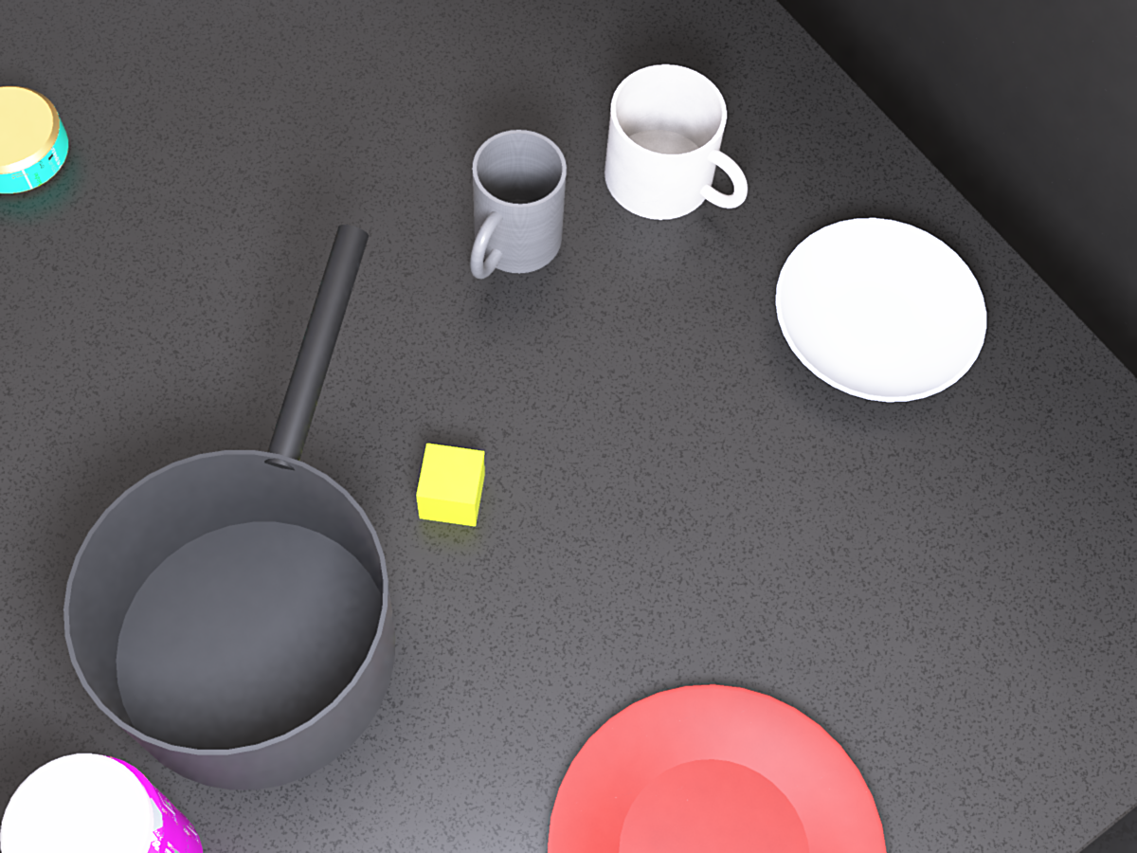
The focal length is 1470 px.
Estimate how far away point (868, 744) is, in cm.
100.8
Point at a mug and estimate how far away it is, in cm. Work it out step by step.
Location: (669, 127)
Opposite edges: (655, 65), (682, 215)
Span in pixels = √((682 − 655)² + (215 − 65)²) = 152 px
True span ≈ 11.8 cm
Depth = focal length × true span / span in pixels = 1470 × 11.8 / 152 = 114.1 cm
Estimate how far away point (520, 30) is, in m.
1.265
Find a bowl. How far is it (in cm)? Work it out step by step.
Location: (880, 310)
Opposite edges: (777, 309), (984, 309)
Span in pixels = 984 − 777 = 207 px
True span ≈ 16.0 cm
Depth = focal length × true span / span in pixels = 1470 × 16.0 / 207 = 113.6 cm
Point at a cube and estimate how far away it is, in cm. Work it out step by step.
Location: (451, 484)
Opposite edges: (445, 521), (456, 448)
Span in pixels = √((456 − 445)² + (521 − 448)²) = 74 px
True span ≈ 5.4 cm
Depth = focal length × true span / span in pixels = 1470 × 5.4 / 74 = 107.3 cm
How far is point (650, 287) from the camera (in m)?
1.159
